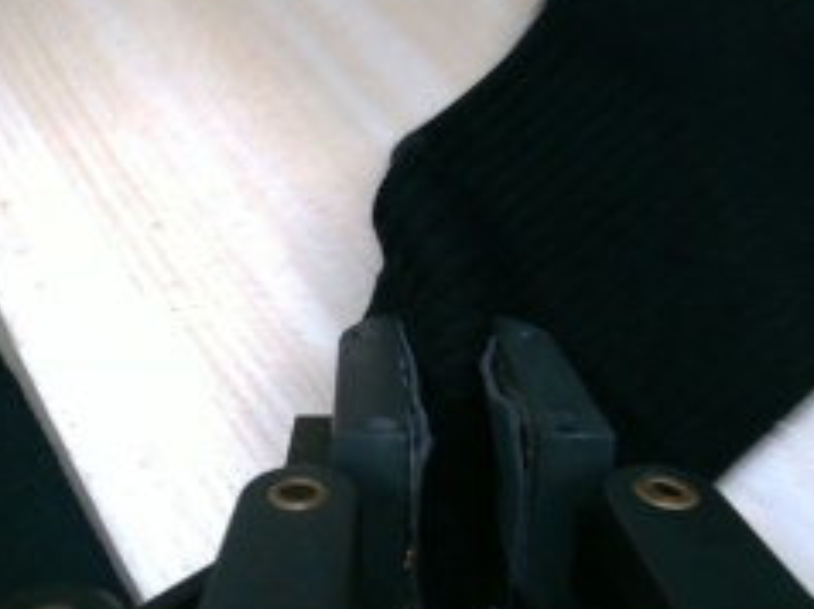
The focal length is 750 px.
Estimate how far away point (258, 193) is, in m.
0.132
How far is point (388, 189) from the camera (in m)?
0.111
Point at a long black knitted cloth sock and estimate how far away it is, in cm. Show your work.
Location: (771, 148)
Edge pixels: (508, 63), (804, 395)
Apparent span = sqrt((804 - 508)^2 + (395 - 63)^2) = 445 px
Actual span: about 6.6 cm
Depth = focal length * actual span / apparent span = 750 * 6.6 / 445 = 11.1 cm
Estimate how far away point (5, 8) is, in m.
0.145
